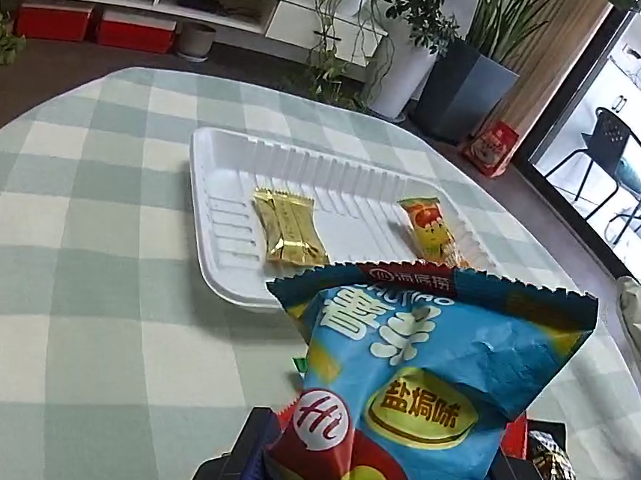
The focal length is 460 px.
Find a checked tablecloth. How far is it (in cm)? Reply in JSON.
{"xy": [28, 301], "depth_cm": 22.3}
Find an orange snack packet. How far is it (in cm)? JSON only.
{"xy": [430, 226], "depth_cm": 44.6}
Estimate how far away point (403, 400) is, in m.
0.092
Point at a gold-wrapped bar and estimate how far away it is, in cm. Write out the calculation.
Pixel: (289, 226)
Edges: (263, 231), (313, 220)
Span in the image = √((313 - 263)² + (231 - 220)²) = 51 px
Physical span ≈ 4.2 cm
Depth = focal length × physical span / span in the image = 460 × 4.2 / 51 = 37.9 cm
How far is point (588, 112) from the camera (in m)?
2.828
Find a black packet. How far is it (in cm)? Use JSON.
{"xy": [553, 463], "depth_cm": 28.2}
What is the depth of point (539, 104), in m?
2.408
